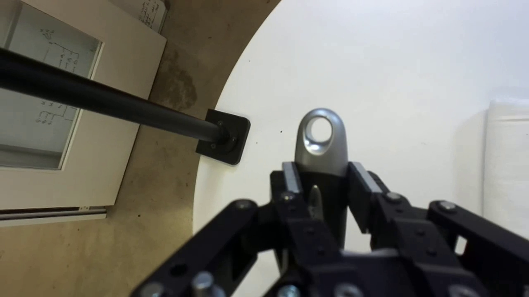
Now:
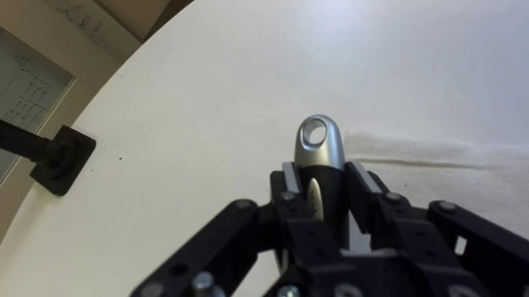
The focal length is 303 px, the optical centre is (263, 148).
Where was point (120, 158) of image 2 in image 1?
[280, 131]
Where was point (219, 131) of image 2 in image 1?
[369, 103]
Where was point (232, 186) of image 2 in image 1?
[395, 143]
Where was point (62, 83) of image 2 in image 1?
[88, 49]
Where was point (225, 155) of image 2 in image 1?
[381, 121]
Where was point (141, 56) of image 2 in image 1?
[262, 40]
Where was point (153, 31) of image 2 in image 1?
out of view
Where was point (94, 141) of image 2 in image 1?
[247, 119]
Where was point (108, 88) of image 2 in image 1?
[239, 72]
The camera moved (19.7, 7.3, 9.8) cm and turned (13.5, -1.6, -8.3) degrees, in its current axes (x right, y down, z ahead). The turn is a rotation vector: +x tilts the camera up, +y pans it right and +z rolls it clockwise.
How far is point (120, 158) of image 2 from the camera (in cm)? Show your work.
Match in image 1: (280, 131)
Lens distortion: small
Corrected for the turn = (280, 131) rotated by (-13.5, 1.6, 8.3) degrees = (286, 206)
Shift in x = 286 - 120 = 166 px
Pixels from centre = 286 - 263 = 23 px
Depth = (focal length * move right - pixels from centre * move ahead) / shift = (303 * 19.7 - 23 * 9.8) / 166 = (5969.1 - 225.4) / 166 = 5743.7 / 166 = 34.6 cm
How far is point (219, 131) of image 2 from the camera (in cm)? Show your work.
Match in image 1: (369, 103)
Lens distortion: small
Corrected for the turn = (369, 103) rotated by (-13.5, 1.6, 8.3) degrees = (379, 191)
Shift in x = 379 - 219 = 160 px
Pixels from centre = 379 - 263 = 116 px
Depth = (focal length * move right - pixels from centre * move ahead) / shift = (303 * 19.7 - 116 * 9.8) / 160 = (5969.1 - 1136.8) / 160 = 4832.3 / 160 = 30.2 cm
